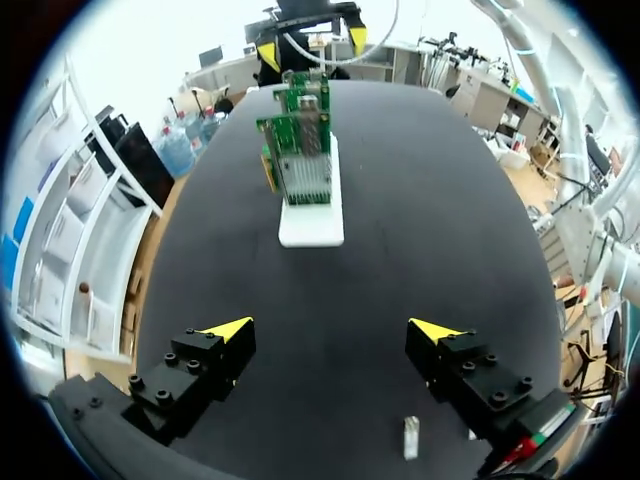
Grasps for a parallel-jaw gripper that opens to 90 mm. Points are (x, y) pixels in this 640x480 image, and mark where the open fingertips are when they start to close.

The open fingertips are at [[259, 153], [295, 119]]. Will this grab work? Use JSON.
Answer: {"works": true}

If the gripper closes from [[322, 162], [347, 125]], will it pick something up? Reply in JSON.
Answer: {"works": false, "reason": "slips"}

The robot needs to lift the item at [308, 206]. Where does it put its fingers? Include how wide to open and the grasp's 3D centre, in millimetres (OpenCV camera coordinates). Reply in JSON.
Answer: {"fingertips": [[250, 137], [341, 130]], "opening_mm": 82, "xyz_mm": [-31, -98, 163]}

